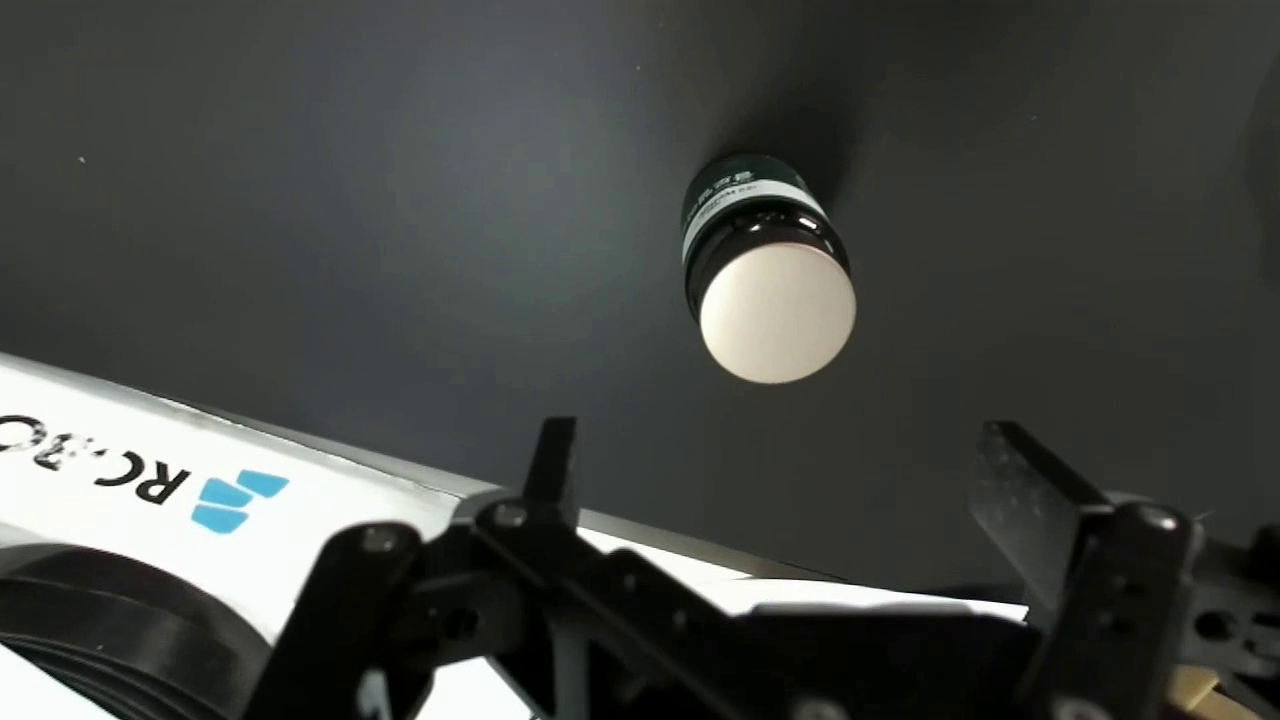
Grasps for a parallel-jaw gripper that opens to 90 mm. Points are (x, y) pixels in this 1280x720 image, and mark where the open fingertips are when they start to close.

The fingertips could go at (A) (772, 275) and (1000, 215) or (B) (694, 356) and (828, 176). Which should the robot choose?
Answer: B

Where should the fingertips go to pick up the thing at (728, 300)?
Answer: [[660, 307], [874, 242]]

